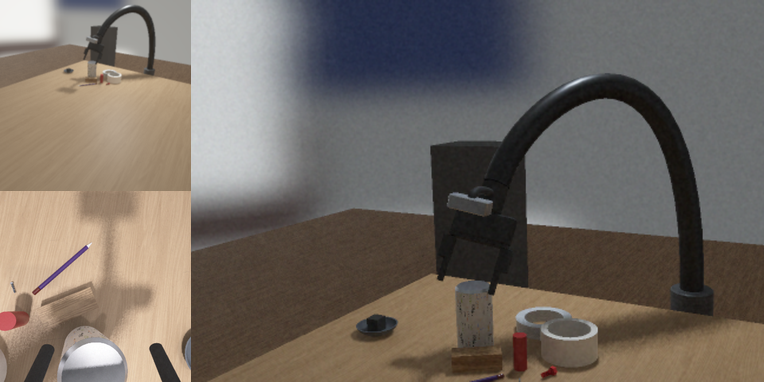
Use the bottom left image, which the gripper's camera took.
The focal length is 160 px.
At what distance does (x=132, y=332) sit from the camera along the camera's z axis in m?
0.269

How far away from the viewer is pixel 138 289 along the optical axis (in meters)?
0.284

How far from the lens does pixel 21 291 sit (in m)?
0.255

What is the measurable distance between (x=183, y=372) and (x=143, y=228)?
0.926 ft

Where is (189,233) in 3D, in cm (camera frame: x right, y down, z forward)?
(19.3, -10.7, 31.8)

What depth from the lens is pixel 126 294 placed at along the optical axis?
0.279 meters

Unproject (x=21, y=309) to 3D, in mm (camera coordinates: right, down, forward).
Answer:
(-116, 37, 250)

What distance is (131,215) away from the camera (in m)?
0.304

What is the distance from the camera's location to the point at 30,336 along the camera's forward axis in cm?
24.6

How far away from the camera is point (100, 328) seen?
0.263 m

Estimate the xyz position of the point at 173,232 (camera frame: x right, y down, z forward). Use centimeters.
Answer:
(15.9, -10.8, 31.3)

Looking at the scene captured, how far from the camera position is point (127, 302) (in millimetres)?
277

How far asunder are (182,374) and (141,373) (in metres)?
0.081

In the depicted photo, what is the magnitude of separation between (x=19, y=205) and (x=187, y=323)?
0.365m

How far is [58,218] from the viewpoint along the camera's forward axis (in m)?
0.282
